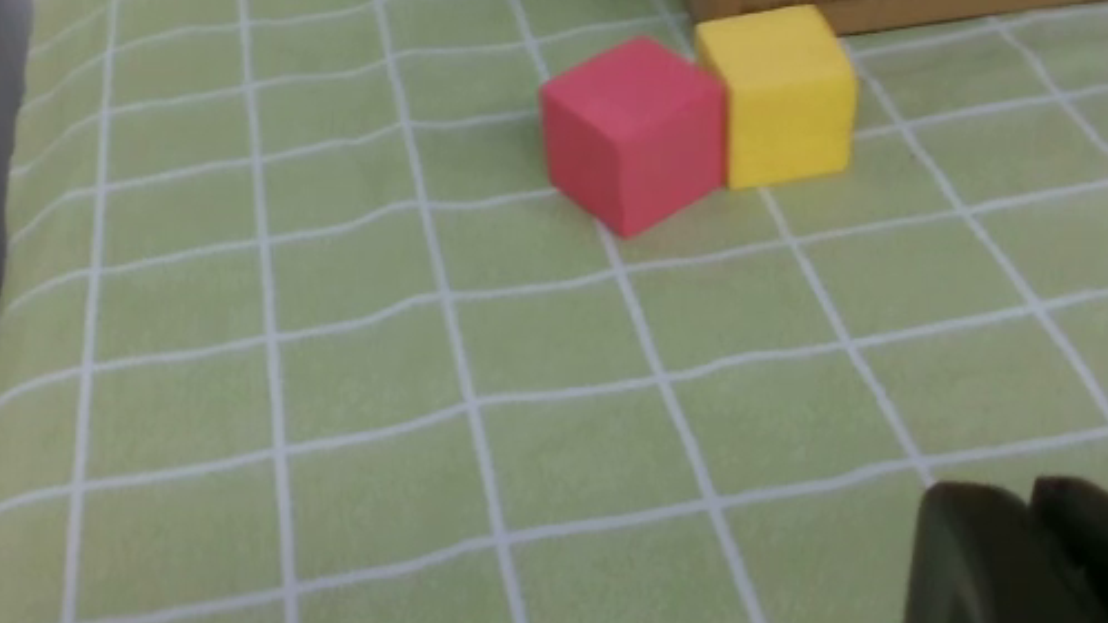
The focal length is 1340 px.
- width (the yellow cube @ (x=784, y=65)): 0.038 m
- the red cube @ (x=635, y=121) - width: 0.061 m
- the yellow cube @ (x=784, y=65) depth (from camera): 0.400 m
